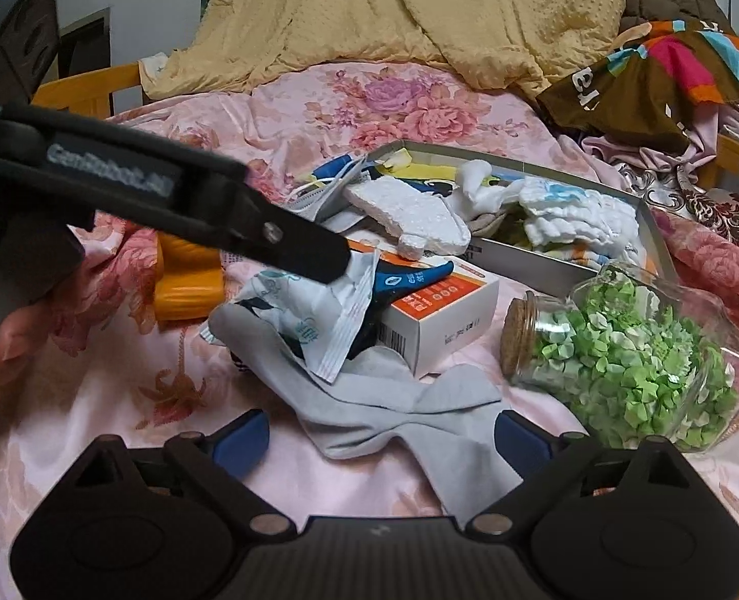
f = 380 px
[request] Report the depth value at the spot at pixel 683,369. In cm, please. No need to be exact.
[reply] About 15 cm
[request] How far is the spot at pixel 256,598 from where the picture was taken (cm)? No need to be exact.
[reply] About 4 cm
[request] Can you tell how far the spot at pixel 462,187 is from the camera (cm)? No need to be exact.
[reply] About 32 cm
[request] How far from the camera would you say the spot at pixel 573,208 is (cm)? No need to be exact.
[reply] About 27 cm
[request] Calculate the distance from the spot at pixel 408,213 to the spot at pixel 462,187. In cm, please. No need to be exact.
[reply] About 9 cm
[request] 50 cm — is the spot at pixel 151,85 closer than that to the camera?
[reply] No
